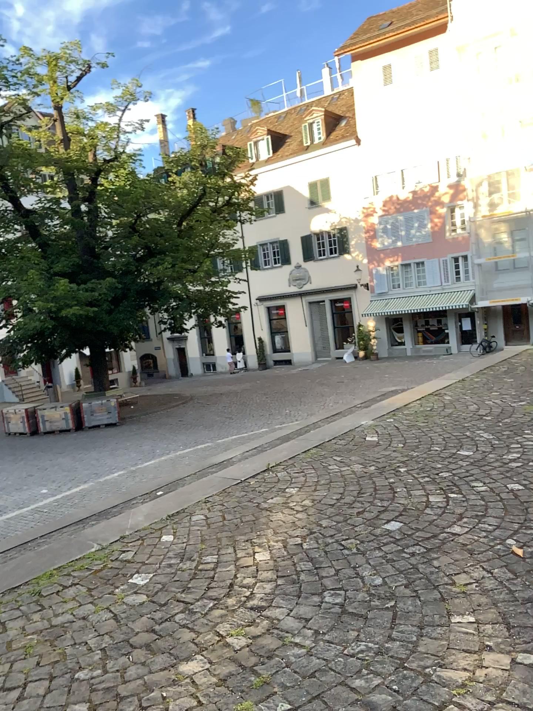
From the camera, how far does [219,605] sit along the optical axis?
2.66 meters

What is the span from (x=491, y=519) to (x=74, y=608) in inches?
87.1

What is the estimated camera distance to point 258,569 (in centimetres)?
297

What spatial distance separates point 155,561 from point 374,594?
1.22m

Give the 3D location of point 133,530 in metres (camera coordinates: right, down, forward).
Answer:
(-0.81, 1.12, 3.66)

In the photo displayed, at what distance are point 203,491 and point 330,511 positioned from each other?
3.37ft

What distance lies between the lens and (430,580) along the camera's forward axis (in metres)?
2.69

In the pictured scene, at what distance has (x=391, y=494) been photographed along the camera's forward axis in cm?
385

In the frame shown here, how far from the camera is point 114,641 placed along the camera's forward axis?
8.04 ft

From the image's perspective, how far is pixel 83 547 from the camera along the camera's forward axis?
342cm

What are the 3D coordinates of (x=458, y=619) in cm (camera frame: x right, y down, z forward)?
(77, 108, 237)

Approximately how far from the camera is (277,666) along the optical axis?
7.21ft

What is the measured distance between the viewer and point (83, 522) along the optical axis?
3.70 m

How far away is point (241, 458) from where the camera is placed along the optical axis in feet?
16.3

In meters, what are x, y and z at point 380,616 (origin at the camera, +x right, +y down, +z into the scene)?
(0.47, 1.10, 2.44)
